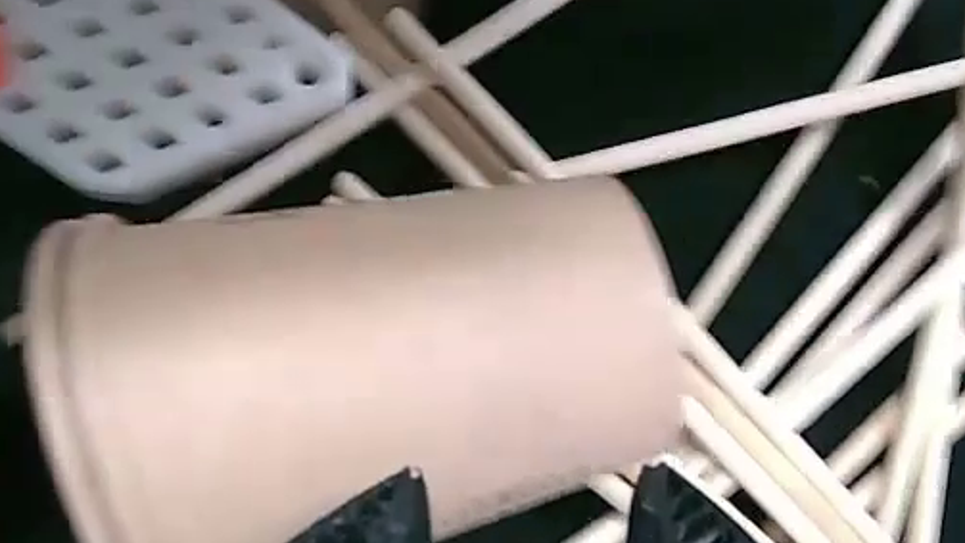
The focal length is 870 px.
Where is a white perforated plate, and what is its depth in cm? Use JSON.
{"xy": [175, 70], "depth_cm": 16.3}
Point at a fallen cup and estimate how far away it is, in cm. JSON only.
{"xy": [346, 359], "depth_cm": 12.9}
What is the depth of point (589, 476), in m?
0.152
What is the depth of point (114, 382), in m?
0.123
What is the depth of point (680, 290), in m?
0.202
